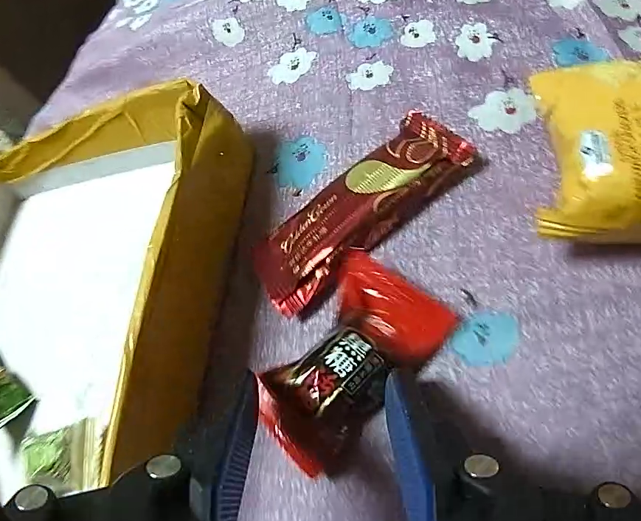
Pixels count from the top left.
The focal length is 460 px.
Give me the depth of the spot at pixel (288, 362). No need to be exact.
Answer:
15 cm.
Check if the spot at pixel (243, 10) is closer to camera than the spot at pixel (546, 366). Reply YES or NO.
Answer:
NO.
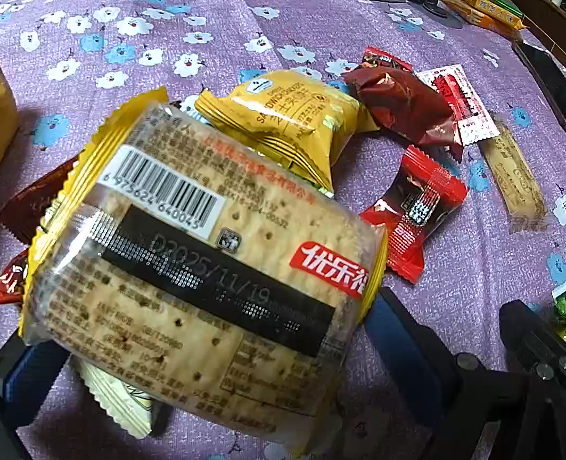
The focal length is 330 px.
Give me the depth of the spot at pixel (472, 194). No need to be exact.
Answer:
16 cm.
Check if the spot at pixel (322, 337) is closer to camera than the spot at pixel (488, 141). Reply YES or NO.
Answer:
YES.
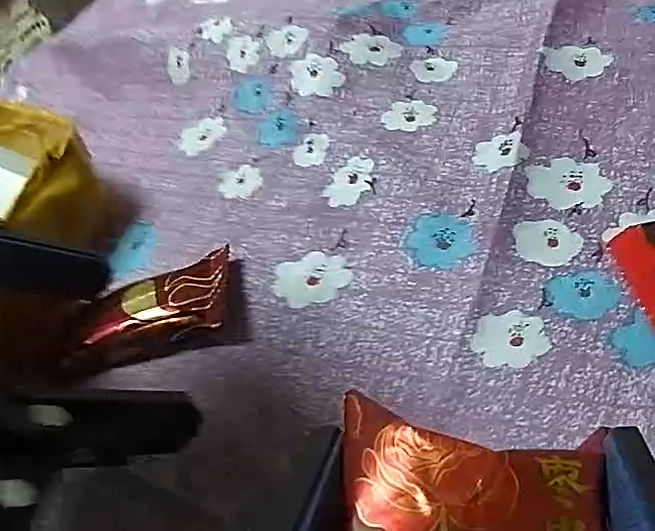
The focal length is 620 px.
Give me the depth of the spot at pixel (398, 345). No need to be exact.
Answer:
17 cm.
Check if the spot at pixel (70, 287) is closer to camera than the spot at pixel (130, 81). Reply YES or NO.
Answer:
YES.
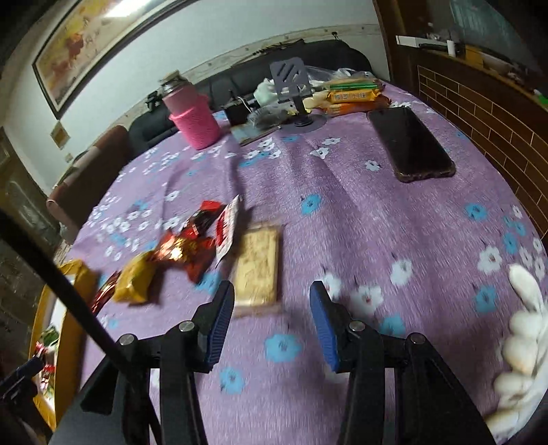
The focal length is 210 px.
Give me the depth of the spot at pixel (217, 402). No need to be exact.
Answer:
12 cm.
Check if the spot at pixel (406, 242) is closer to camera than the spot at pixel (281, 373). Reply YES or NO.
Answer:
NO.
